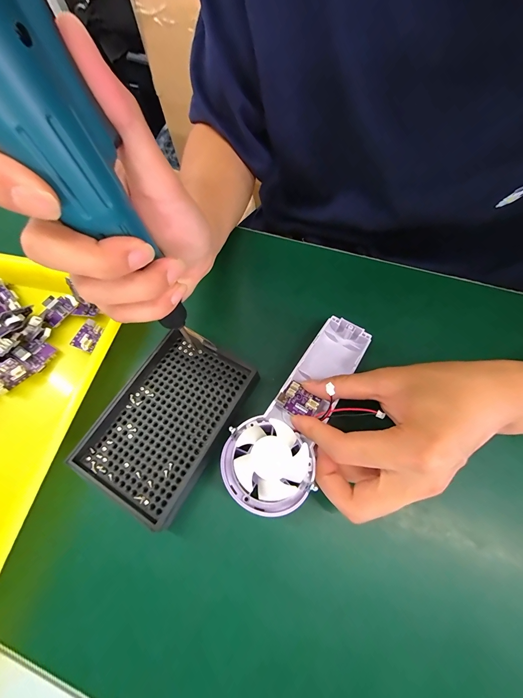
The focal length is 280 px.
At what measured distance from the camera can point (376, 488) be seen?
6.48 inches

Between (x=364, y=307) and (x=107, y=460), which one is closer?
(x=107, y=460)

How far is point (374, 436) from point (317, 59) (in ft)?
0.875

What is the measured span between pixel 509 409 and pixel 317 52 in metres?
0.278

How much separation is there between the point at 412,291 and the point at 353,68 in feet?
0.611

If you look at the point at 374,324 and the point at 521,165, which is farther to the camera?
the point at 374,324

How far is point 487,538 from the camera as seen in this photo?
42.5cm

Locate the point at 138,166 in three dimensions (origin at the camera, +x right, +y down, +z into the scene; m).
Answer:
(-0.060, -0.089, 0.135)

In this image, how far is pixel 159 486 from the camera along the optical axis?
0.676 feet

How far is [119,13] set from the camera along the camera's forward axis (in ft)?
3.050

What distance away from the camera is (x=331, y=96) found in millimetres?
222

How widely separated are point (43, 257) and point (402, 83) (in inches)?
9.85

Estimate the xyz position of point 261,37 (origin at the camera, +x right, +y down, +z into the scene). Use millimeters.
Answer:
(0, -231, 205)

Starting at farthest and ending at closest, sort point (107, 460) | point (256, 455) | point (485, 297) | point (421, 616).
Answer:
point (421, 616) > point (485, 297) > point (107, 460) > point (256, 455)

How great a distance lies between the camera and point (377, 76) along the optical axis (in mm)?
195

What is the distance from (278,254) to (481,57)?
0.663 feet

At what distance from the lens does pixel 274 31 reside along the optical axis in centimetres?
19.8

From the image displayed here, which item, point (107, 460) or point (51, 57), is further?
point (107, 460)

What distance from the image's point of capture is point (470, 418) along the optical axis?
0.165m

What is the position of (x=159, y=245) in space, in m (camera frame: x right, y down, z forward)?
(-0.061, -0.062, 0.165)

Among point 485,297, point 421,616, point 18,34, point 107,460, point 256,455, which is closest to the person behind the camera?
point 18,34

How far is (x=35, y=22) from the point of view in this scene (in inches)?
3.50

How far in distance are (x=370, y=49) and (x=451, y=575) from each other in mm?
611
